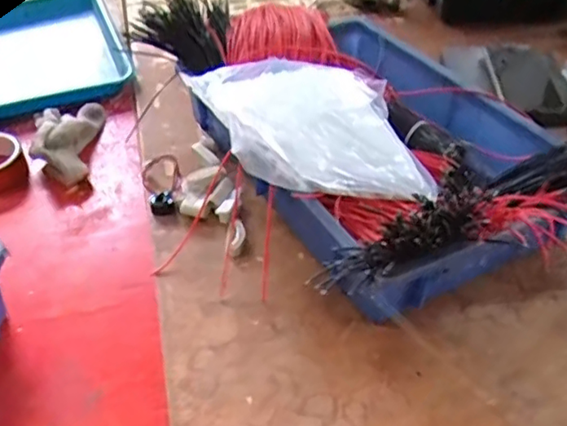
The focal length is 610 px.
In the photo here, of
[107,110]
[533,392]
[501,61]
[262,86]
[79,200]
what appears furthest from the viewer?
[501,61]

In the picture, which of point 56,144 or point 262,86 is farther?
point 56,144

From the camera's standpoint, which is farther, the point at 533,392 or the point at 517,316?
the point at 517,316

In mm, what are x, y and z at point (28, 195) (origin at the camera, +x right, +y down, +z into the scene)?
(-302, -21, 720)

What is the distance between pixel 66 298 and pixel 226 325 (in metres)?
0.165

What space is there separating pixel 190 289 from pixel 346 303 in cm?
14.7

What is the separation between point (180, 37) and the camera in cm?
74.9

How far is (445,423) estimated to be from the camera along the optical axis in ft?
1.541

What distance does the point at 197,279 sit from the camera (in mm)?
584

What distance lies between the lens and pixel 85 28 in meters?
0.988

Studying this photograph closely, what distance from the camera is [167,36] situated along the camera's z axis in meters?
0.756

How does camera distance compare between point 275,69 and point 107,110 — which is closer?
point 275,69

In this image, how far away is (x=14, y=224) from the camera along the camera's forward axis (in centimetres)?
68.7

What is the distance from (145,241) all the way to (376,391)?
28.9 centimetres

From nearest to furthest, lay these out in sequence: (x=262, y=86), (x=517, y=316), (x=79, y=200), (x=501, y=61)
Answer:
(x=517, y=316)
(x=262, y=86)
(x=79, y=200)
(x=501, y=61)

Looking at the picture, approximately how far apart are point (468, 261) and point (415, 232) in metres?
0.157

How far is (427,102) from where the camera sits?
0.792m

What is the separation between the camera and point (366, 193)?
22.33 inches

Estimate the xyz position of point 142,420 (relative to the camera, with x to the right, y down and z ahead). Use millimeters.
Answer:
(-111, 164, 481)

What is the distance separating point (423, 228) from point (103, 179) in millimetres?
435

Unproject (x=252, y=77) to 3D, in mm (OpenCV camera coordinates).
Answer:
(-32, -139, 629)

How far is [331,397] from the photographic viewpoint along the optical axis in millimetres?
489

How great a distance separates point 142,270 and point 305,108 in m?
0.230
